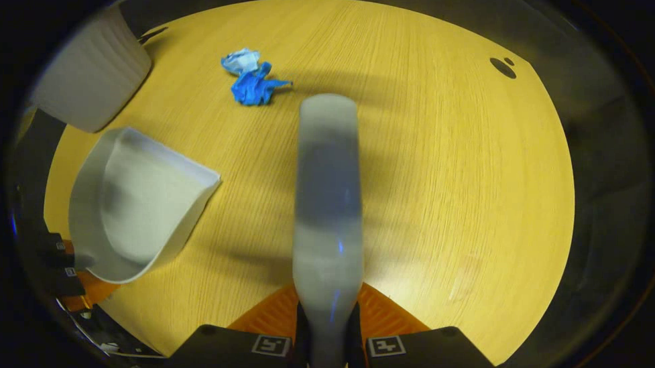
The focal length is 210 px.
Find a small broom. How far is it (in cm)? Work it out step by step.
Location: (328, 200)
Opposite edges: (293, 261), (362, 261)
Size in the image = 362 - 293 = 69 px
Real size: about 3.5 cm
Distance = focal length * real size / size in the image = 210 * 3.5 / 69 = 10.7 cm
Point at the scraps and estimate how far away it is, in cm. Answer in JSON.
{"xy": [251, 80], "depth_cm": 18.3}
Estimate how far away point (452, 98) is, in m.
0.204
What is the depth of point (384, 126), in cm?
19.6
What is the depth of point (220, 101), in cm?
20.1
